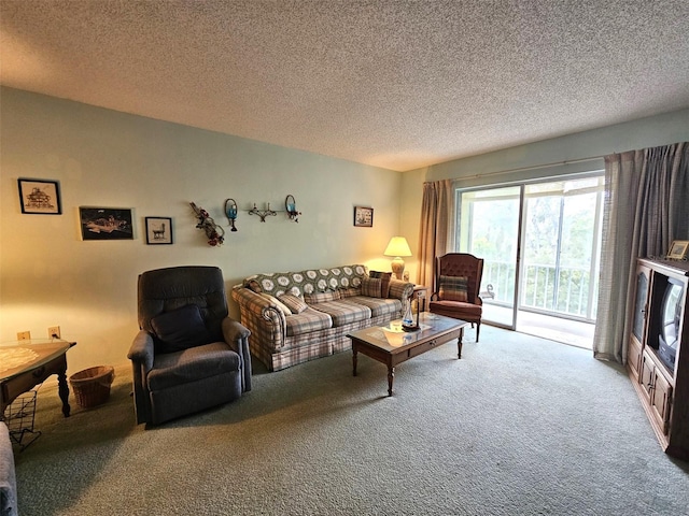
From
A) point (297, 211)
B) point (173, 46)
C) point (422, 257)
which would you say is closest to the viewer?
point (173, 46)

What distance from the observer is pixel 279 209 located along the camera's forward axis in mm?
3816

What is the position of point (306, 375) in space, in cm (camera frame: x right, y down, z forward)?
(-37, 113, 273)

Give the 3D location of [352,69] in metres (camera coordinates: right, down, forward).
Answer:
(0.06, -1.35, 2.03)

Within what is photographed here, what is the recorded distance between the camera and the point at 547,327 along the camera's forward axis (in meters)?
4.33

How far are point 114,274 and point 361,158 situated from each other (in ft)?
11.2

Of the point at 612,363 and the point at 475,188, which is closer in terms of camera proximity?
the point at 612,363

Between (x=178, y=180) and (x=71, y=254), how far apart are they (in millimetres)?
1165

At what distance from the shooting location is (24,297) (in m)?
2.43

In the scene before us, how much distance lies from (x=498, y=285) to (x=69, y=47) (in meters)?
6.11

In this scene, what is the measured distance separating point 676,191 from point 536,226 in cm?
255

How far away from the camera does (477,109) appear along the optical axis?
2.66 meters

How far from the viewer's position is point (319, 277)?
3943 mm

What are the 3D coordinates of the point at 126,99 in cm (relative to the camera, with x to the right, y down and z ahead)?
(-191, -139, 249)

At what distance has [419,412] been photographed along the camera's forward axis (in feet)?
7.08

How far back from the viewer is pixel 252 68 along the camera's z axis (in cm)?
202

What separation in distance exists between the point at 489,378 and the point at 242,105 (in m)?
3.40

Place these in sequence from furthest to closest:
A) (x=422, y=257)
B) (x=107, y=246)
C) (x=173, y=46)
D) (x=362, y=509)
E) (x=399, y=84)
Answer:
(x=422, y=257), (x=107, y=246), (x=399, y=84), (x=173, y=46), (x=362, y=509)

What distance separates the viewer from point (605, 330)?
311 centimetres

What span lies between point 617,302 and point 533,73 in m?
2.60

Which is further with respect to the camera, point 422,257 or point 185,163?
point 422,257

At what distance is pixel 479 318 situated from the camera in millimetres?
3547
